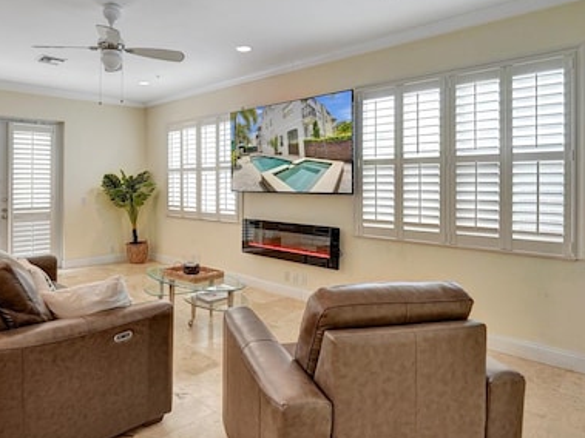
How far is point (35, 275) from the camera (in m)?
2.609
